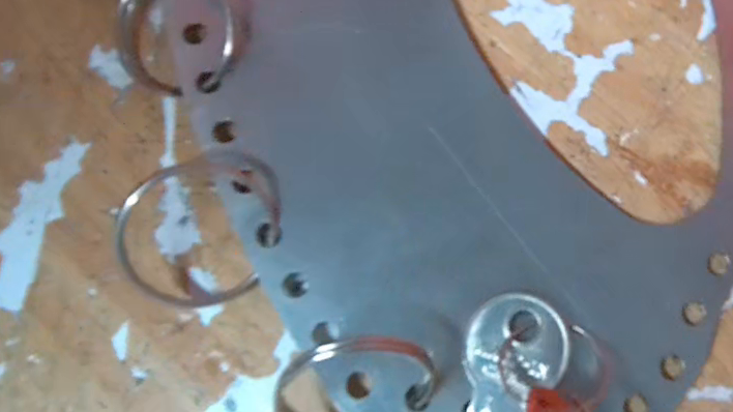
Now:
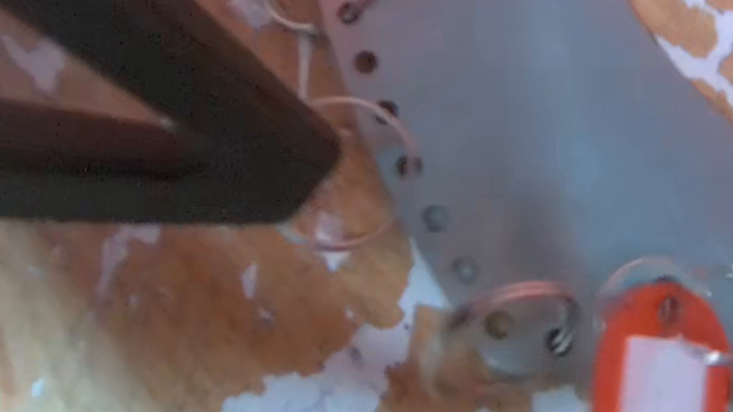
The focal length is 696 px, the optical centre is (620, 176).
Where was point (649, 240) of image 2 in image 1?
[514, 276]
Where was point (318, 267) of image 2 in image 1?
[190, 323]
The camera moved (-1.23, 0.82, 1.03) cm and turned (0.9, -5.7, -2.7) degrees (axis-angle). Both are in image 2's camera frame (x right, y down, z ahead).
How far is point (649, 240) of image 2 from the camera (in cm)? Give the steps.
Same point in image 1: (514, 276)
Lens distortion: small
Without the rotation = (514, 276) rotated by (-0.9, 5.7, 2.7) degrees = (579, 283)
Parallax in x = 579 − 649 = -70 px
Pixels from centre = 579 − 620 = -41 px
Depth = (focal length × move right − pixels from centre × move ahead) / parallax = (696 × (-1.23) − (-41) × 1.03) / (-70) = (-856.08 − (-42.23)) / (-70) = -813.85 / (-70) = 11.6 cm
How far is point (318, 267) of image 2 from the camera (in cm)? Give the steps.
Same point in image 1: (190, 323)
Lens distortion: small, but non-square pixels can throw off triangulation
Depth by eye ≈ 11.5 cm
